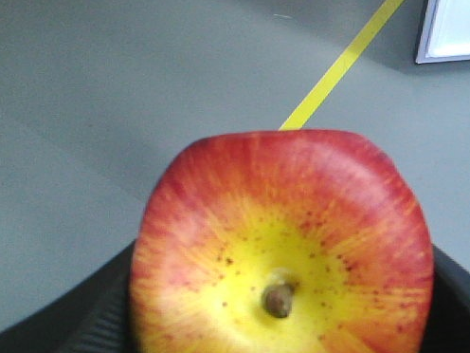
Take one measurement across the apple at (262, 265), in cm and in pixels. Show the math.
Actual size ≈ 6.4 cm
Opposite edges: (132, 265), (432, 265)
Apparent size = 432 - 132 = 300 px
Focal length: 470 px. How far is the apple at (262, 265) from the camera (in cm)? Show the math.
Distance from the camera = focal length · actual size / apparent size = 470 · 6.4 / 300 = 10.0 cm
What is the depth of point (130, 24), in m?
1.725
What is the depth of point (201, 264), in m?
0.100
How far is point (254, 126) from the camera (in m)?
1.420
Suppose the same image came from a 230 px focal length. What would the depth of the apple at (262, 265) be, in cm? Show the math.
Distance from the camera = focal length · actual size / apparent size = 230 · 6.4 / 300 = 4.9 cm
